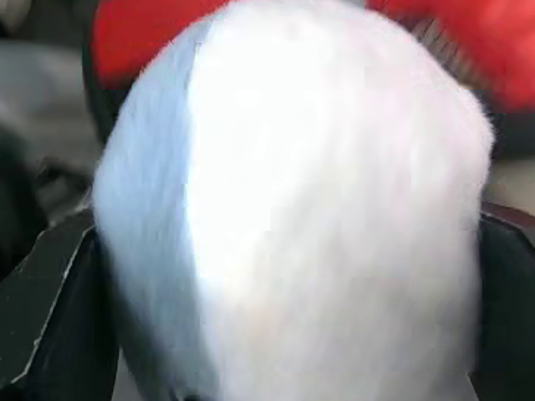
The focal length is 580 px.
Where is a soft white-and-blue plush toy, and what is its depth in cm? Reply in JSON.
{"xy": [290, 178], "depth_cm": 6.7}
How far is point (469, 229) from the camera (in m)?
0.08
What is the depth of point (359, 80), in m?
0.07
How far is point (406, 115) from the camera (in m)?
0.07
